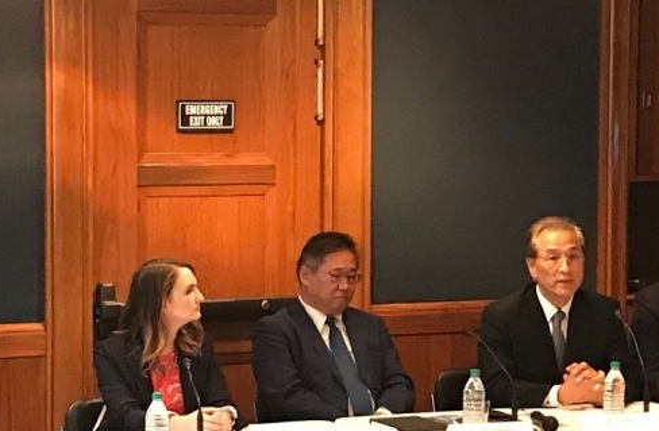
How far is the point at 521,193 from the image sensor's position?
5714mm

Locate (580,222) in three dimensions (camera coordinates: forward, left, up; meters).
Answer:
(5.80, -0.93, -0.03)

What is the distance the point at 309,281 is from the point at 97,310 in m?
0.72

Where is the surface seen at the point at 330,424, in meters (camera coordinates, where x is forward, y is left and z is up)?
(4.33, 0.00, -0.58)

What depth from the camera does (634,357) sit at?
4934 mm

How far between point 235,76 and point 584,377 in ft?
5.33

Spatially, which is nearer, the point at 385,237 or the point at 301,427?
the point at 301,427

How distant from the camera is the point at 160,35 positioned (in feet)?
17.2

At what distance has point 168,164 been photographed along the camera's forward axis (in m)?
5.27

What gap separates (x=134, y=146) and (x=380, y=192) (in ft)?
2.95

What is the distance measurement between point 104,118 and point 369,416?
4.61ft

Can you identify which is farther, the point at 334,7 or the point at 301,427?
the point at 334,7

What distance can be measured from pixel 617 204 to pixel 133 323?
212 centimetres

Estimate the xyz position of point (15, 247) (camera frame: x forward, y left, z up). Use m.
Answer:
(5.06, 1.02, -0.11)

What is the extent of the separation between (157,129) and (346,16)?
30.2 inches

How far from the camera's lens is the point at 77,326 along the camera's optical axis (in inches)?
202

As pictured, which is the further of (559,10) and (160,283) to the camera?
(559,10)

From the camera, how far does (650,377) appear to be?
16.0 ft

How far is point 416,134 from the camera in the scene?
5547 millimetres

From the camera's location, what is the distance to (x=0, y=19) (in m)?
4.97

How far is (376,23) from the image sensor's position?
5451mm
